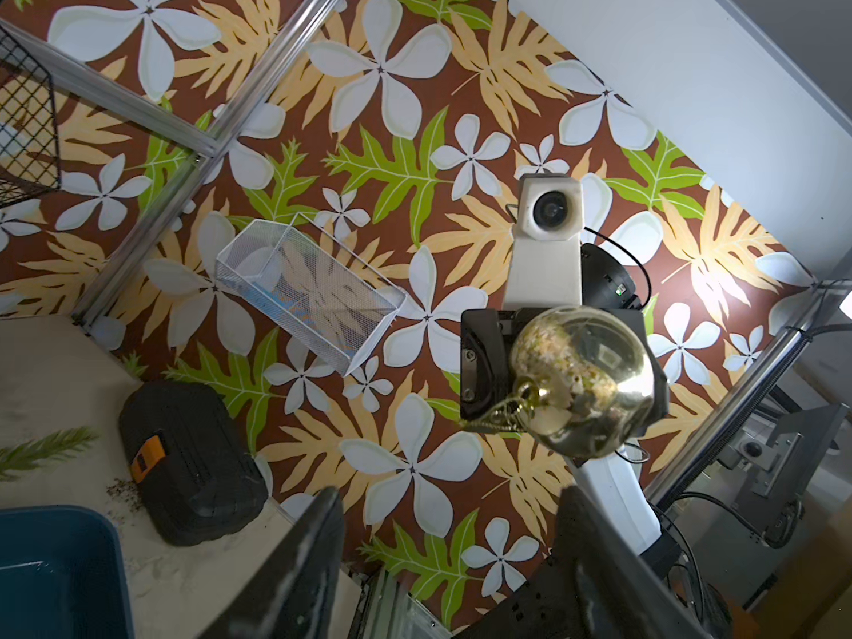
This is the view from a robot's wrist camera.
Q: What is the real-world size of the black case at pixel <204, 489> at its longest? A rough figure will do.
A: That's around 25 centimetres.
Q: Which one's further back, the dark blue tray at pixel <21, 573> or the black case at pixel <204, 489>?
A: The black case is the farther one.
Q: Straight-line distance, the dark blue tray at pixel <21, 573> to the black case at pixel <204, 489>? A rough figure will do.
A: I'd say 17 centimetres.
